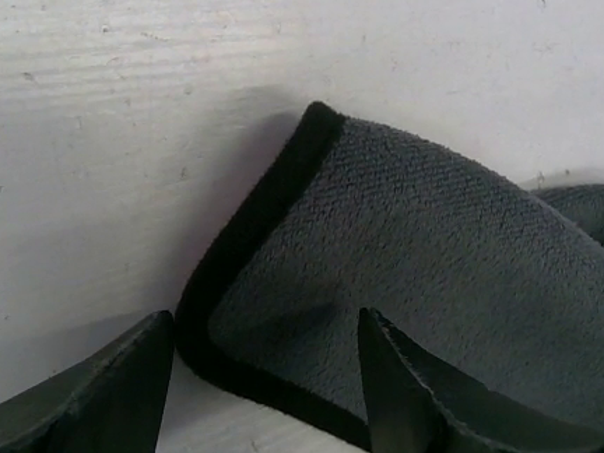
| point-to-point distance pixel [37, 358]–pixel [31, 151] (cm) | 5.2 |
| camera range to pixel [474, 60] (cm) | 18.6 |
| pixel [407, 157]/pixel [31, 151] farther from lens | pixel [407, 157] |
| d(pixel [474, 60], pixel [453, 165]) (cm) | 4.6 |
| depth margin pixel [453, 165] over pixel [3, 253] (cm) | 3.5 |
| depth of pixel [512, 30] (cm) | 19.1 |
